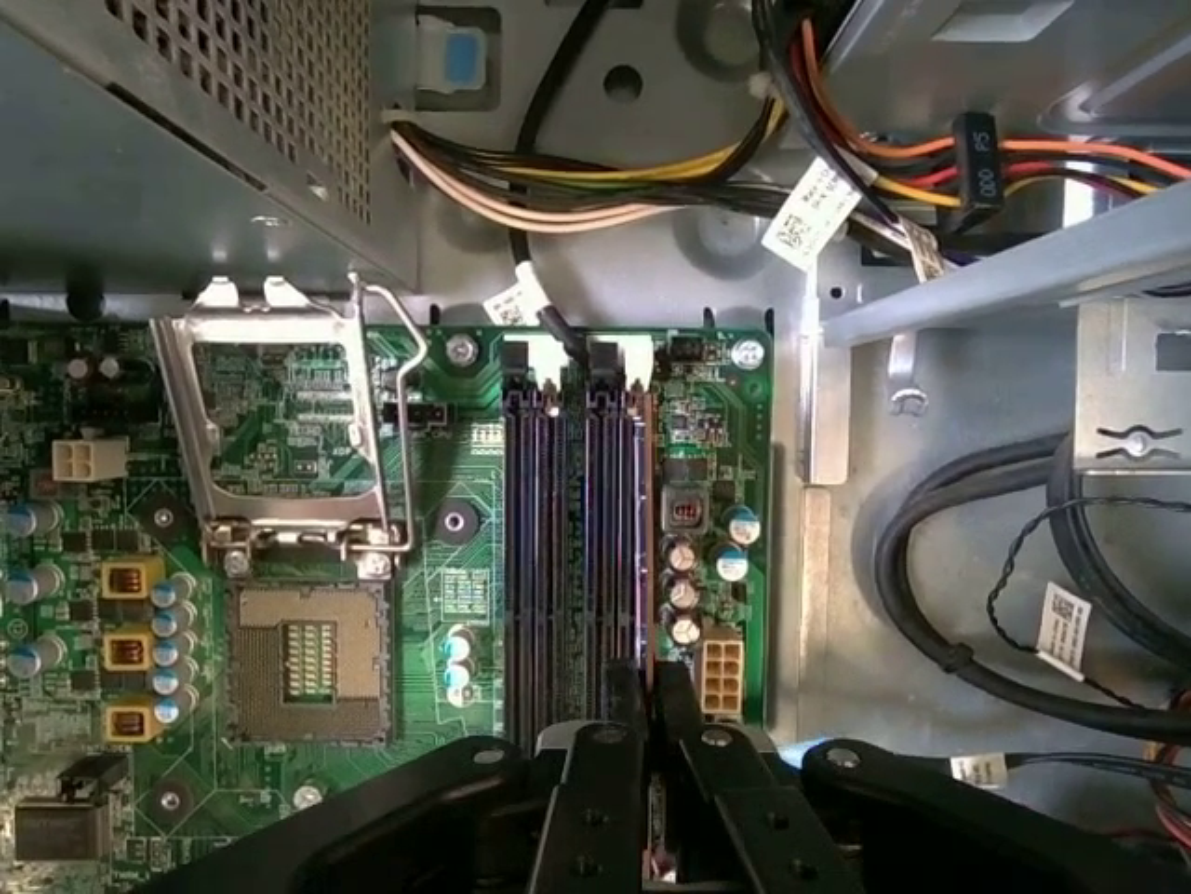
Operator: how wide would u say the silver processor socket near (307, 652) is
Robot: Maybe 4.0 centimetres.
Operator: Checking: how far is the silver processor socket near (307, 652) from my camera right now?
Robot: Looks like 18.9 centimetres.
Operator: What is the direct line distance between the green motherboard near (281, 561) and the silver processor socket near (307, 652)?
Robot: Somewhere around 2.5 centimetres.
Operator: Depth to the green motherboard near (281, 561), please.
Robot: It's 18.7 centimetres away.
